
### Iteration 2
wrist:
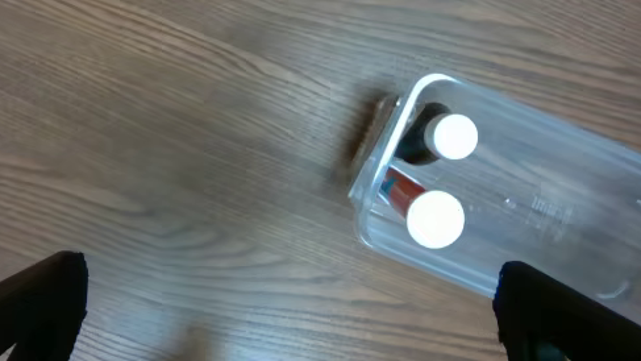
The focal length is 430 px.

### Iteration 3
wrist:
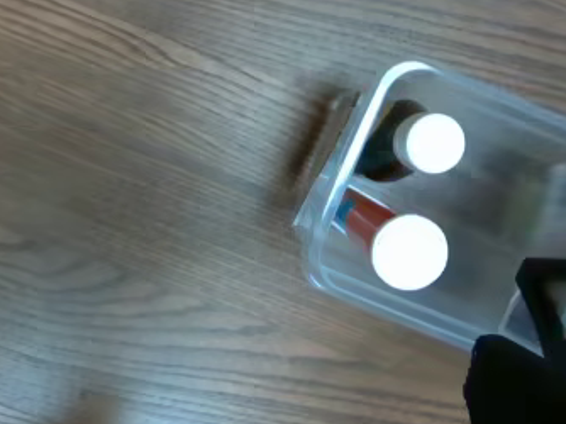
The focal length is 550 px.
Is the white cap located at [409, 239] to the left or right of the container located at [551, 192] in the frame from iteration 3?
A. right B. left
B

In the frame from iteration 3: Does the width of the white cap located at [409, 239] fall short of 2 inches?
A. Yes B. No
A

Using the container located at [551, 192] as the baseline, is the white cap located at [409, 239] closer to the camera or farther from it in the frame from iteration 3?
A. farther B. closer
B

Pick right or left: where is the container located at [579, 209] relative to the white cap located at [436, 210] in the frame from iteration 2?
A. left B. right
B

